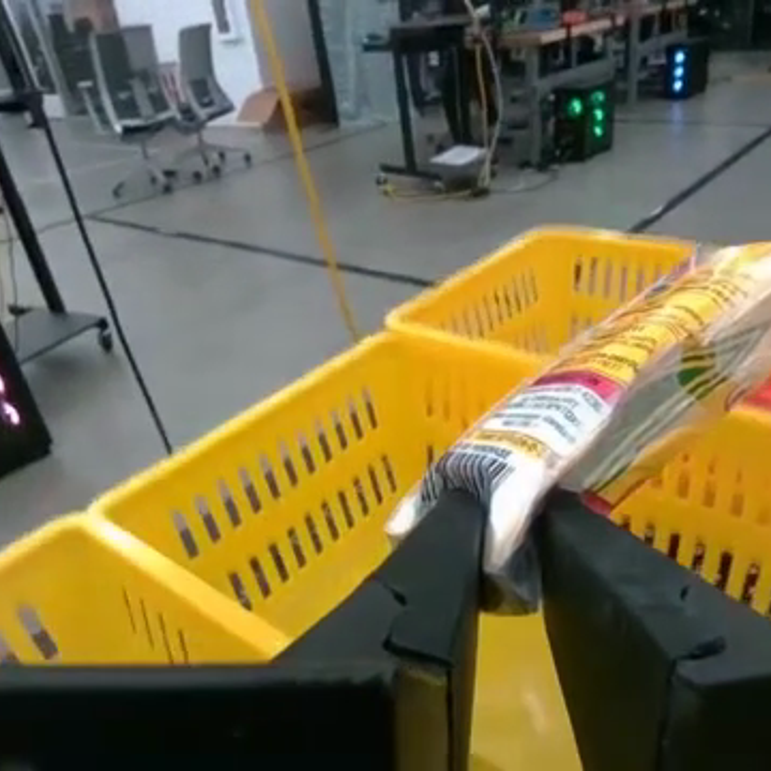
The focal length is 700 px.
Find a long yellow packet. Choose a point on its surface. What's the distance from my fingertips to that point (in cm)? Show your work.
Where the fingertips would meet: pixel (509, 513), depth ≈ 11.0 cm
Long yellow packet: pixel (669, 363), depth ≈ 11.8 cm
Ahead = object depth − fingertip depth = 11.8 − 11.0 = 0.8 cm
Right of the fingertips ≈ 2.8 cm
Down from the fingertips ≈ -2.4 cm
Distance = √(ahead² + right² + down²) = √(0.8² + 2.8² + (-2.4)²) = 3.8 cm
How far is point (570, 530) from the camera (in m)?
0.089
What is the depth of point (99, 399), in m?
2.437
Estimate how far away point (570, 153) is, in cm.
451.2
